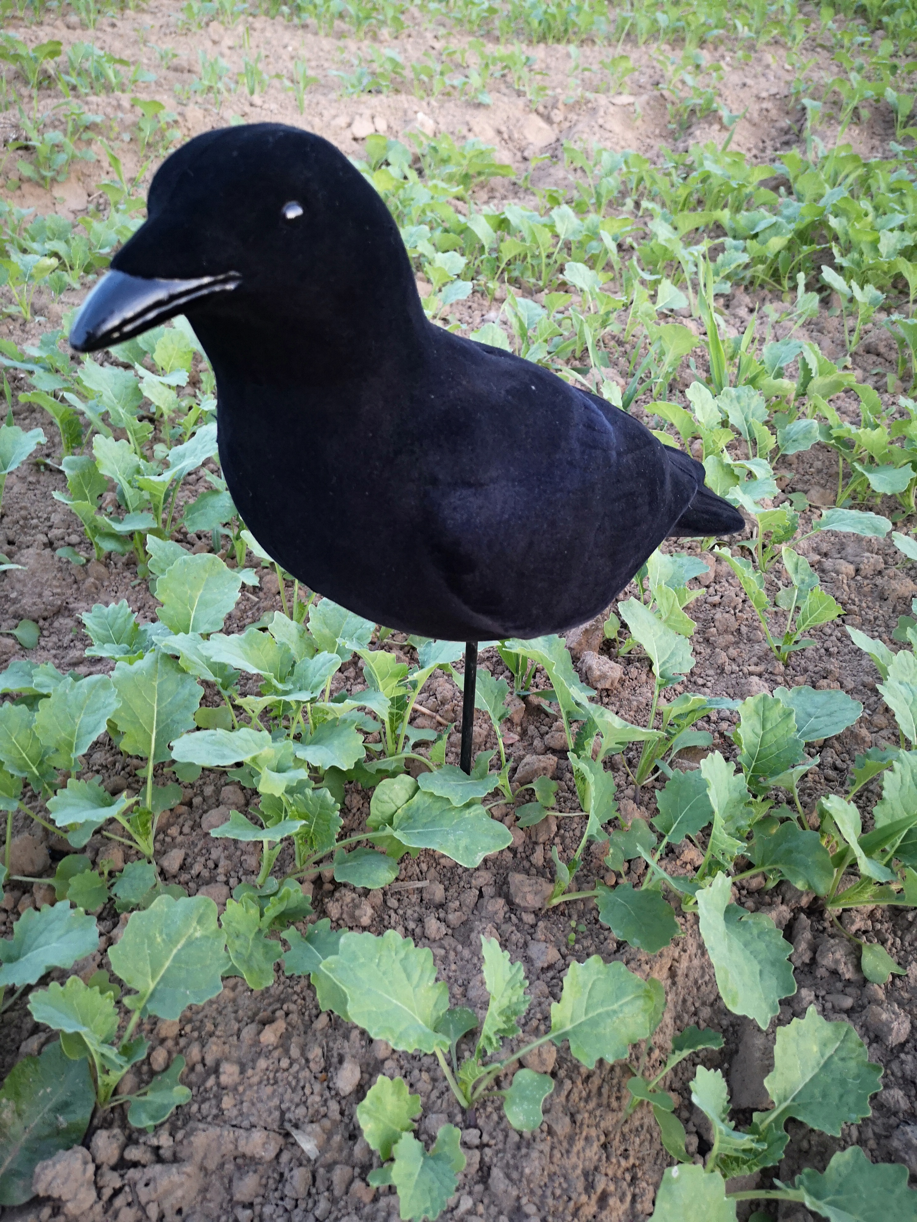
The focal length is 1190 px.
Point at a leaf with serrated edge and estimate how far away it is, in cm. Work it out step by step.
Location: (745, 954)
Endpoints: (711, 884), (773, 1016)
Size in the image = √((773 - 711)² + (1016 - 884)²) = 146 px
Real size ≈ 7.2 cm
Depth = focal length × real size / size in the image = 1190 × 7.2 / 146 = 58.7 cm
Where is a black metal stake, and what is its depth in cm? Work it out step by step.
Location: (468, 704)
Endpoints: (465, 772), (472, 641)
Size in the image = √((472 - 465)² + (772 - 641)²) = 131 px
Real size ≈ 7.6 cm
Depth = focal length × real size / size in the image = 1190 × 7.6 / 131 = 69.0 cm
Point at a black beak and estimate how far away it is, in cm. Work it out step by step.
Location: (137, 305)
Endpoints: (71, 329), (237, 273)
Size in the image = √((237 - 71)² + (329 - 273)²) = 175 px
Real size ≈ 6.7 cm
Depth = focal length × real size / size in the image = 1190 × 6.7 / 175 = 45.6 cm
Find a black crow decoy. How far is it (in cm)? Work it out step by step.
Location: (388, 407)
Endpoints: (148, 202), (608, 603)
Size in the image = √((608 - 148)² + (603 - 202)²) = 610 px
Real size ≈ 26.9 cm
Depth = focal length × real size / size in the image = 1190 × 26.9 / 610 = 52.5 cm
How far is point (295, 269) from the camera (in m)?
0.47
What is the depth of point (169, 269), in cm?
45.2
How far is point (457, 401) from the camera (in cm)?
54.0
